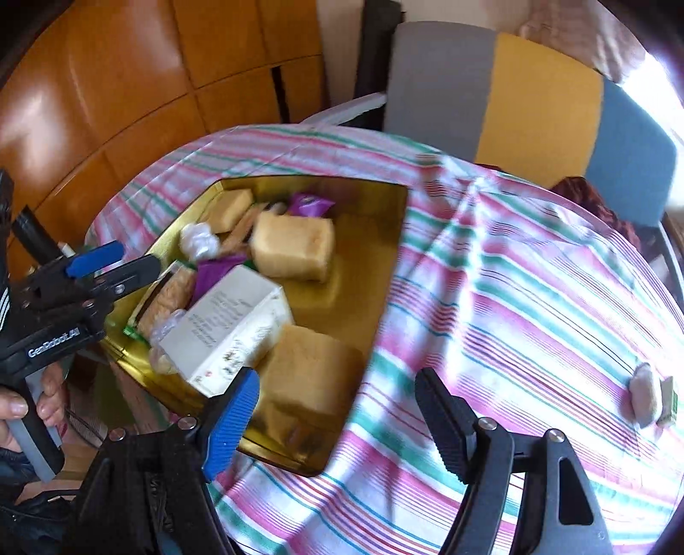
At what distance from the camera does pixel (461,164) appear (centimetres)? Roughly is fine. Estimated at 38 centimetres.
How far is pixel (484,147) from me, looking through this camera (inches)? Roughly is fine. The depth is 26 inches.
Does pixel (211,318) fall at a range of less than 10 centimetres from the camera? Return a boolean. false
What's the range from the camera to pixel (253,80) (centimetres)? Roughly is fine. Estimated at 77 centimetres.
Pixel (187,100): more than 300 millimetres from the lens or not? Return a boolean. true
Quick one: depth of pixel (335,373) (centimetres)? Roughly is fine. It's about 17 centimetres away.
